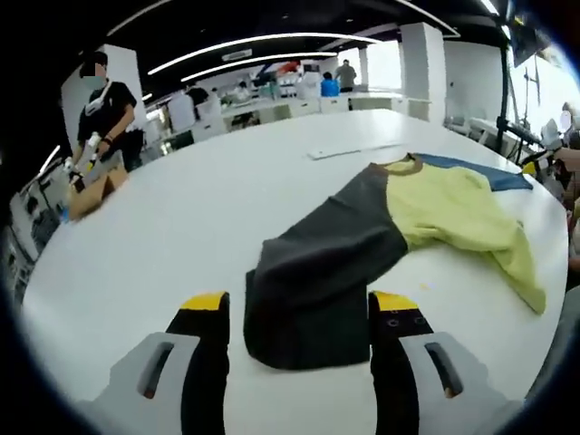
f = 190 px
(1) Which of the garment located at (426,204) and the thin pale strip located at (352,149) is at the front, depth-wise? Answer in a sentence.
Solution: The garment is closer.
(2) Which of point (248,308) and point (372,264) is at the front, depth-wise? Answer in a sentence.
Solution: Point (248,308) is closer.
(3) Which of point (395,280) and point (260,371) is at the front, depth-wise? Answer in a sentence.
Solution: Point (260,371) is closer.
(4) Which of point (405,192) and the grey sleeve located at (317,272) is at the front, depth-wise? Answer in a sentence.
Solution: The grey sleeve located at (317,272) is closer.
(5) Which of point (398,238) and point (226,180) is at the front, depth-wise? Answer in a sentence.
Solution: Point (398,238) is closer.
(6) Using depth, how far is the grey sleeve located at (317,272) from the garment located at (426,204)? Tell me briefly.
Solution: Somewhere around 0.202m.
